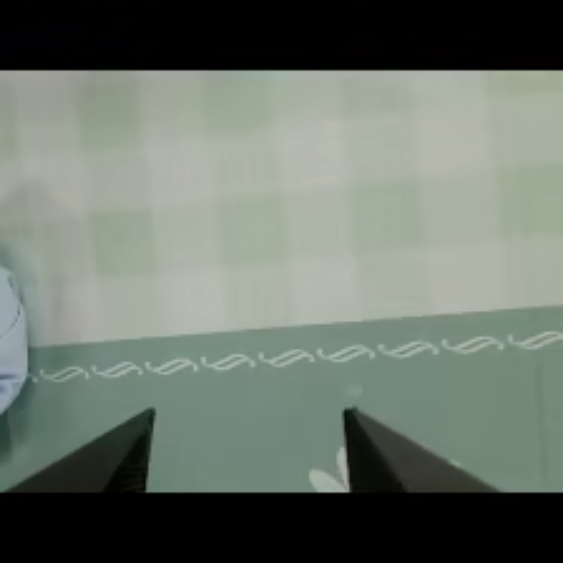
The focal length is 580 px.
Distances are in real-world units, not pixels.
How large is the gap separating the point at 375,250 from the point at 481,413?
114 mm

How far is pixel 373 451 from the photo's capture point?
164 millimetres

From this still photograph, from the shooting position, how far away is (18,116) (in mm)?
368

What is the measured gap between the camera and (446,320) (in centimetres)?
34.1

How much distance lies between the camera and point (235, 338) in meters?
0.359

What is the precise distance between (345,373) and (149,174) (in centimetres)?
17.3

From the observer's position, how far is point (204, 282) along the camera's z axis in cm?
36.0

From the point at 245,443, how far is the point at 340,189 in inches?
6.57

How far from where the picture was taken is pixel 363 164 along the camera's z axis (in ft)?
1.132

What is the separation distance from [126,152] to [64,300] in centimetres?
10.3

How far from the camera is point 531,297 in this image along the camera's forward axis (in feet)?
1.098

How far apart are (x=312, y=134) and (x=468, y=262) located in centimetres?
12.0

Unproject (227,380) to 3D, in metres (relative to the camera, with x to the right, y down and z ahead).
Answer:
(-0.011, 0.043, 0.361)

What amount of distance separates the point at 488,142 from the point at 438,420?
16.6 centimetres

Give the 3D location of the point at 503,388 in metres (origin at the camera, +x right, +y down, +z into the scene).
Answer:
(0.151, 0.044, 0.337)

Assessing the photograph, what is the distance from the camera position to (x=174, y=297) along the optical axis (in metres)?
0.363

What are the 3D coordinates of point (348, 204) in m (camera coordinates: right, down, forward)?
(0.062, -0.065, 0.347)

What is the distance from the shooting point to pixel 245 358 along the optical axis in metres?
0.359
